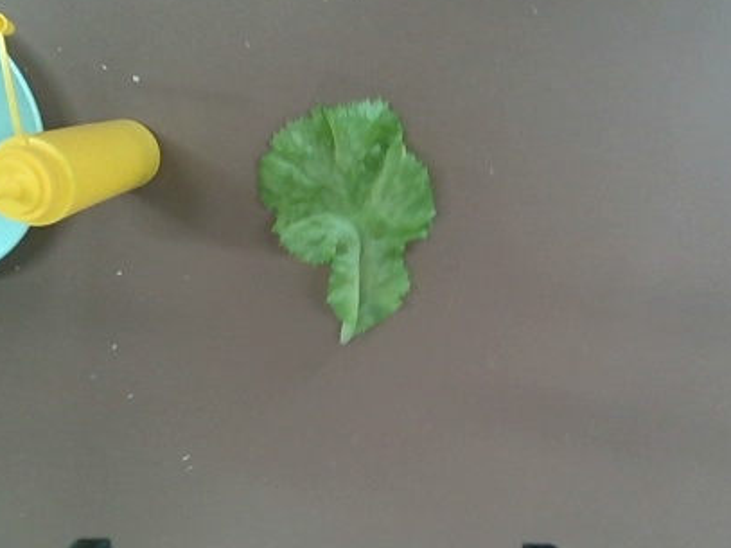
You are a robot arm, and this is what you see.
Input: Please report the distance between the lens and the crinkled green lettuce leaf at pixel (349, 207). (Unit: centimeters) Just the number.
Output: 48.9
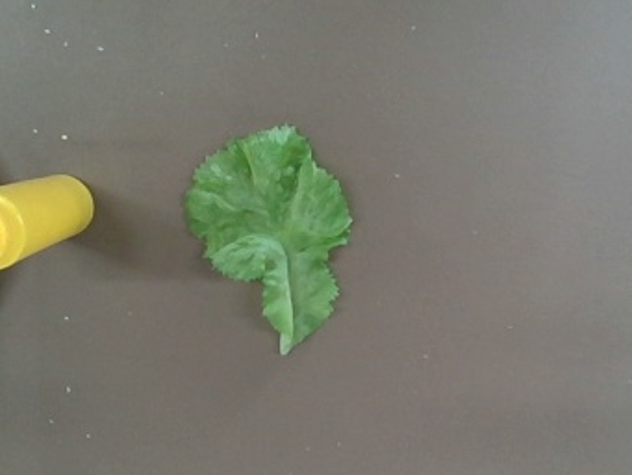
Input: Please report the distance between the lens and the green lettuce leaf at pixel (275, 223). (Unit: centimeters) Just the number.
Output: 54.4
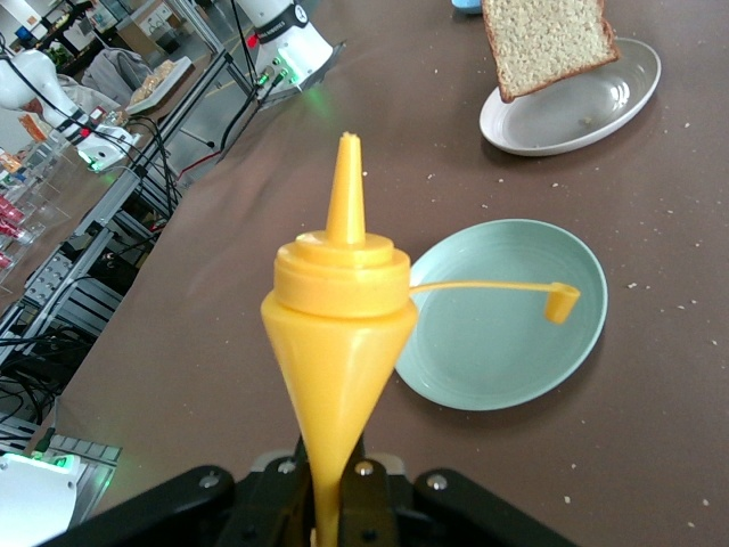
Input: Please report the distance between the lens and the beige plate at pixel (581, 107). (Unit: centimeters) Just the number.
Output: 50.9
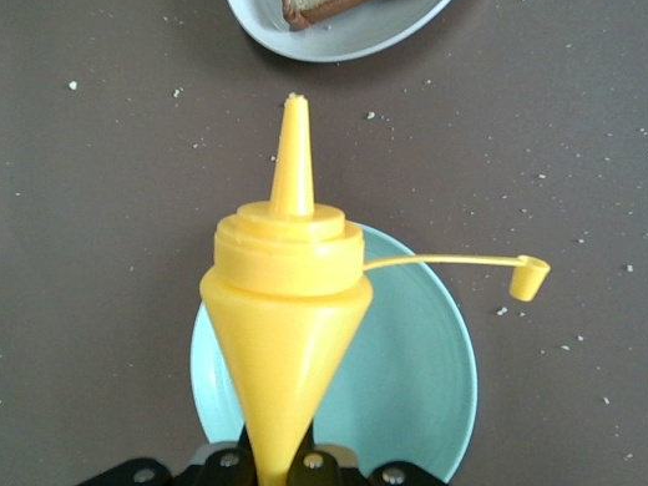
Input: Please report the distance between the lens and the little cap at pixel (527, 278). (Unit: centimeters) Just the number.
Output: 28.0
